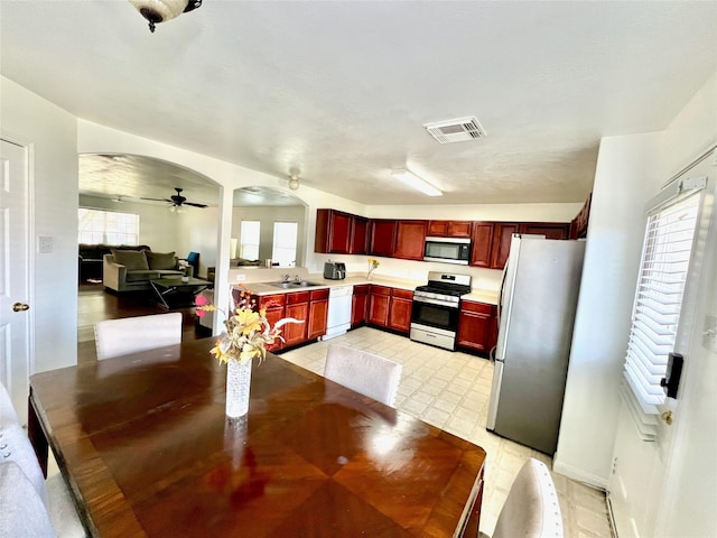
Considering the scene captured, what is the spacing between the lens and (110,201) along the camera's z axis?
830 cm

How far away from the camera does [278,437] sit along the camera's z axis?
1.11 meters

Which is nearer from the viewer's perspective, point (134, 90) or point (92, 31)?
point (92, 31)

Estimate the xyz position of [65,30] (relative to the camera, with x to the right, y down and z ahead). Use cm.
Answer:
(-128, -104, 132)

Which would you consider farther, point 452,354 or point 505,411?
point 452,354

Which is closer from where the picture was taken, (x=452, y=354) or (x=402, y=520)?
(x=402, y=520)

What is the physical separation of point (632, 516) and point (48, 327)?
3846 mm

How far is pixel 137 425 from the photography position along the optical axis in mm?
1108

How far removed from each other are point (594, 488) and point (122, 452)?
2699 millimetres

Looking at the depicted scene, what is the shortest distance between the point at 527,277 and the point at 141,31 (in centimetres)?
273

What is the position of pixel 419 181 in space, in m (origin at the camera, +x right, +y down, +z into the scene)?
(0.69, -0.99, 3.40)

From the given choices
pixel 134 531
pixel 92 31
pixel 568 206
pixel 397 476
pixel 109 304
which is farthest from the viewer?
pixel 109 304

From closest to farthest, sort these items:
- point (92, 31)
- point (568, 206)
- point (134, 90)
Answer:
point (92, 31) < point (134, 90) < point (568, 206)

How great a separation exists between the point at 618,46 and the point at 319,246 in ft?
12.9

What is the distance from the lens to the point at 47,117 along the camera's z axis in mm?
2100

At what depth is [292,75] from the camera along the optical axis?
1522 millimetres

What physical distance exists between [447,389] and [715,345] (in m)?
2.45

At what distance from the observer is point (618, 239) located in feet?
6.36

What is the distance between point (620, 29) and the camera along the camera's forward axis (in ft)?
3.52

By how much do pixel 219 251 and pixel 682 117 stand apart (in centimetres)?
384

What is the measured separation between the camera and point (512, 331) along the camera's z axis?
2445mm

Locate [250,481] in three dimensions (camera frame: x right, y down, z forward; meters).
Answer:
(-0.32, 0.63, 0.90)

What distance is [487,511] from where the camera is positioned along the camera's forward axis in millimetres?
1780
